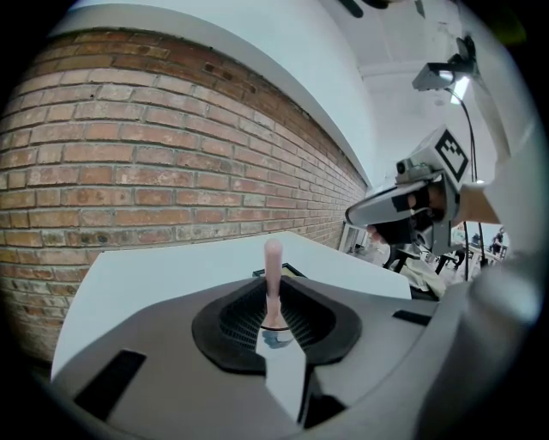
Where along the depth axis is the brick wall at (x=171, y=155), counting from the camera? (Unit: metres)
0.294

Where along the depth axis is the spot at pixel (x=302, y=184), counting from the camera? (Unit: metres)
0.737

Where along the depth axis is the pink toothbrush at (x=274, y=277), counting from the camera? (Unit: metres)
0.101

